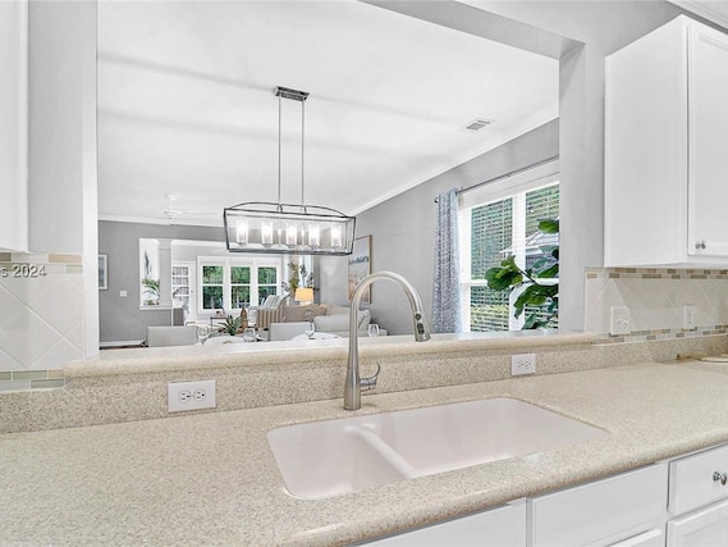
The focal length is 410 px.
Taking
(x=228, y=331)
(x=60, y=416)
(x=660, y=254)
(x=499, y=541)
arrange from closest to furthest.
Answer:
1. (x=499, y=541)
2. (x=60, y=416)
3. (x=660, y=254)
4. (x=228, y=331)

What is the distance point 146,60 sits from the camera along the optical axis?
2334 millimetres

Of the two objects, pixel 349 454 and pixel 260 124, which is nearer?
pixel 349 454

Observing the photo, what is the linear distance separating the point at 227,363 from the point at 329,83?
2.10 meters

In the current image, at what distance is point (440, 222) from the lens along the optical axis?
434 centimetres

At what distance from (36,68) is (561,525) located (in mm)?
1599

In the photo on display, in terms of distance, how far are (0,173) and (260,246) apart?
262 centimetres

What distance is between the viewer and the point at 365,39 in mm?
2165

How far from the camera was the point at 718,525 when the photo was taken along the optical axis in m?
1.08

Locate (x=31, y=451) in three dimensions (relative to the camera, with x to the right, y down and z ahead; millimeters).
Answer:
(-716, 383, 868)

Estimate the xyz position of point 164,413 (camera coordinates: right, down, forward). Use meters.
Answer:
(-0.54, 0.38, 1.09)

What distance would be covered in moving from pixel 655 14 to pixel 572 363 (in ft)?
5.41

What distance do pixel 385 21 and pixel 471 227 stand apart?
2.45 m

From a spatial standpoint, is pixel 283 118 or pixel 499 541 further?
pixel 283 118

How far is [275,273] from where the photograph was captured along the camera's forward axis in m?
10.7

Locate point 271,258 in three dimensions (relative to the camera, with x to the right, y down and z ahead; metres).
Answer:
(-2.36, -0.39, 10.45)

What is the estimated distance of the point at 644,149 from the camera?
161 cm

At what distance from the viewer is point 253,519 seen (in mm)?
634

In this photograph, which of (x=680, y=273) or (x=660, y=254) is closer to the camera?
(x=660, y=254)

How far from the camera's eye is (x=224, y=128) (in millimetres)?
3391

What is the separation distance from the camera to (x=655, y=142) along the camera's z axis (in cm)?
157

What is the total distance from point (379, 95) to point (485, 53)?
2.50 ft

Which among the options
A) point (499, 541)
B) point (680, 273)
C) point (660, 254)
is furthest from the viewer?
point (680, 273)
